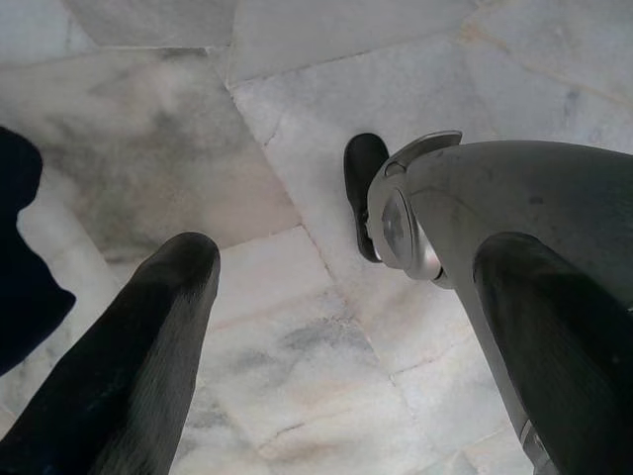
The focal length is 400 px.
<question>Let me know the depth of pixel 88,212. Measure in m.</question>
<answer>The camera is 0.574 m from pixel 88,212.</answer>
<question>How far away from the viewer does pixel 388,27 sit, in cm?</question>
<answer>It's roughly 53.0 cm from the lens.</answer>
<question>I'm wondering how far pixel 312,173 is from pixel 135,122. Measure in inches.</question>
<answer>About 10.1 in, straight-line.</answer>
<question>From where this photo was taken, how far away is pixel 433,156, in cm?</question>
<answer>22.0 cm.</answer>
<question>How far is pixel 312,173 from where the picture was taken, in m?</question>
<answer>The camera is 0.569 m from pixel 312,173.</answer>
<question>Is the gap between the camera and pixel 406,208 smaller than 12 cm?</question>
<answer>no</answer>
